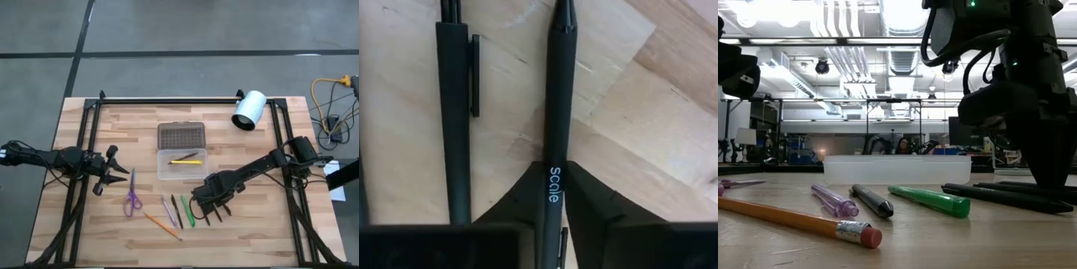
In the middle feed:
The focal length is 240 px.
### Guess how far the spot at pixel (x=543, y=170) is from the lens. Report lengths in millimetres.
96

### Estimate depth: the black pen at (x=552, y=128). Report lengths in millimetres.
88

### What's the depth of the spot at pixel (x=689, y=84) in this frame in millimetres?
91

### Camera-to-spot at pixel (x=699, y=17) range in millimetres?
81

